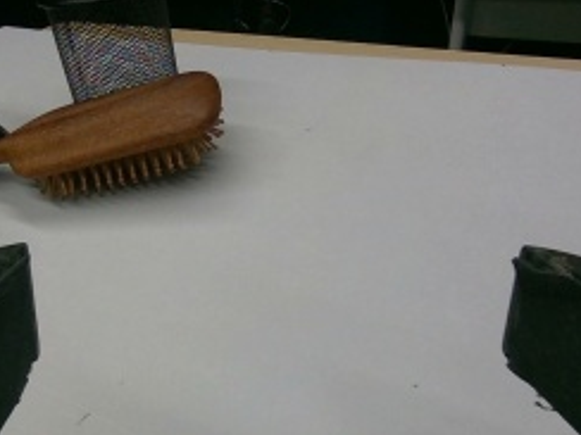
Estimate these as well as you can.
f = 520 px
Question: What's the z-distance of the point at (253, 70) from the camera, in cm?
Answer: 45.6 cm.

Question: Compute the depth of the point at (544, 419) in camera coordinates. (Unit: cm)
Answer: 18.2 cm.

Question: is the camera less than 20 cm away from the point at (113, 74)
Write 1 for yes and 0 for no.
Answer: 0

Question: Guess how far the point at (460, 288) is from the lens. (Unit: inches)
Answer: 9.2 in.

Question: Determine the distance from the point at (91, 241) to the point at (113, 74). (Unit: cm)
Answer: 12.7 cm.

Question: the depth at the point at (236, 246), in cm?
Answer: 26.1 cm.

